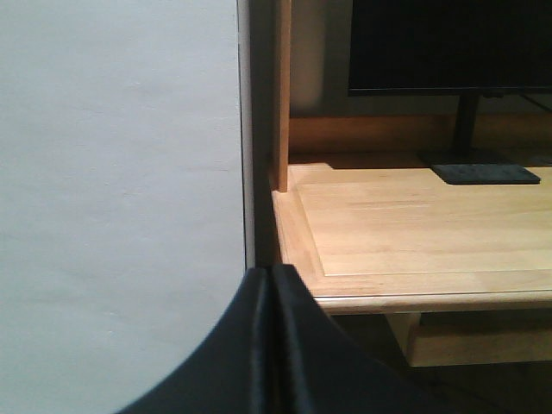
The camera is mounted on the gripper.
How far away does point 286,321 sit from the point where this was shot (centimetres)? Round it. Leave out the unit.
9
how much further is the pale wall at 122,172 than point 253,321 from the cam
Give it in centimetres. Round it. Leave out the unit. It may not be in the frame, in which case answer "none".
64
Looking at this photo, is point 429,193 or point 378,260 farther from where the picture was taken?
point 429,193
